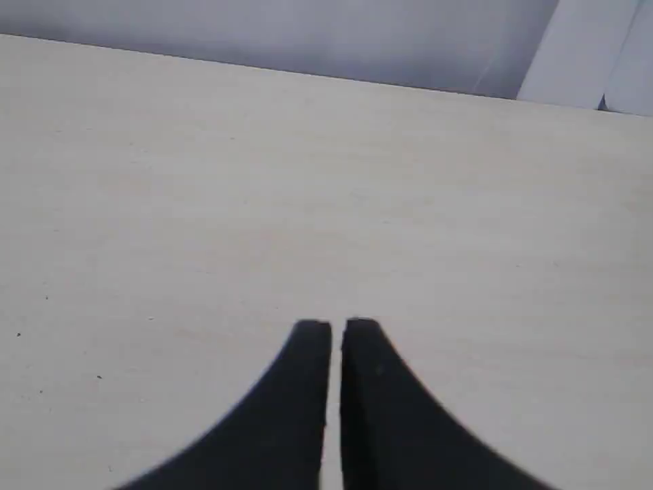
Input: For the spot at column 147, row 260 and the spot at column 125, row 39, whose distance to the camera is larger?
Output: the spot at column 125, row 39
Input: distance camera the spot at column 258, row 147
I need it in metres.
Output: 0.518 meters
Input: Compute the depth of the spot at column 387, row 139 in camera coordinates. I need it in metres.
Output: 0.568 meters
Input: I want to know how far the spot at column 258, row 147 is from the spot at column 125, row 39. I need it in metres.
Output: 0.274 meters
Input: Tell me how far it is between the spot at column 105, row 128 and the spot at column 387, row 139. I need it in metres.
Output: 0.248 meters
